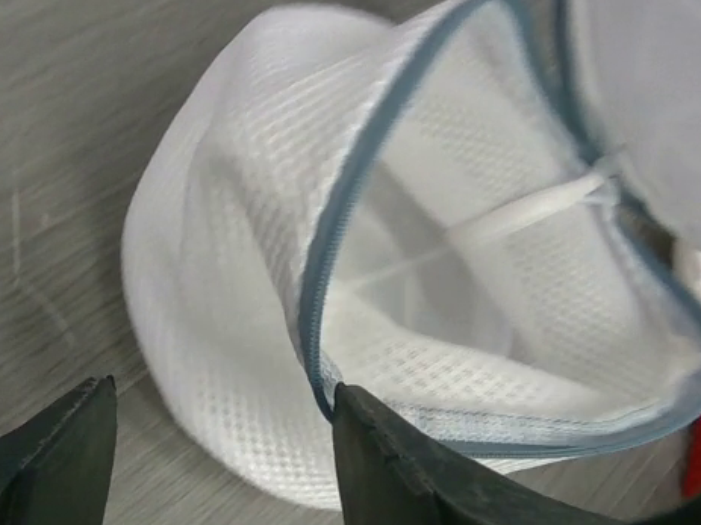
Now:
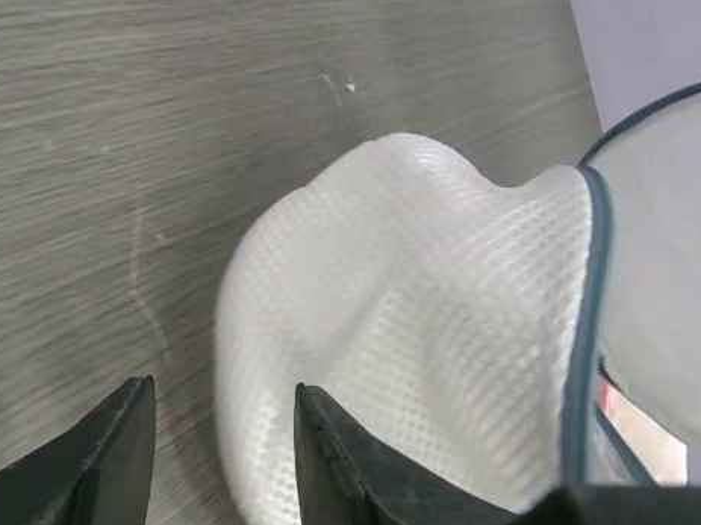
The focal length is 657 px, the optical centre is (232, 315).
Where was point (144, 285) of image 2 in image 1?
[32, 271]
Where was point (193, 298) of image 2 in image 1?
[95, 273]
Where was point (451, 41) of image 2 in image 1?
out of view
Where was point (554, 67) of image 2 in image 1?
out of view
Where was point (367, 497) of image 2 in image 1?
on the gripper
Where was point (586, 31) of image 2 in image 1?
out of view
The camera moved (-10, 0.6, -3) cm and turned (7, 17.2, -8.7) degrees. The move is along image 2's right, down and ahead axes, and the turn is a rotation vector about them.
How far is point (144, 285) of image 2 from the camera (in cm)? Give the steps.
In image 1: (32, 271)
Lens distortion: small
Corrected for the turn = (32, 271) rotated by (-7, -17.2, 8.7) degrees = (-207, 300)
Parallax in x = -207 − 144 = -351 px
Pixels from centre = -207 − 232 = -439 px
Depth = (focal length × move right − pixels from centre × move ahead) / parallax = (657 × (-10) − (-439) × (-3)) / (-351) = (-6570 − 1317) / (-351) = -7887 / (-351) = 22.5 cm
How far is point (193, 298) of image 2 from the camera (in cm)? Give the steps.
In image 1: (95, 273)
Lens distortion: small
Corrected for the turn = (95, 273) rotated by (-7, -17.2, 8.7) degrees = (-128, 315)
Parallax in x = -128 − 193 = -321 px
Pixels from centre = -128 − 232 = -360 px
Depth = (focal length × move right − pixels from centre × move ahead) / parallax = (657 × (-10) − (-360) × (-3)) / (-321) = (-6570 − 1080) / (-321) = -7650 / (-321) = 23.8 cm
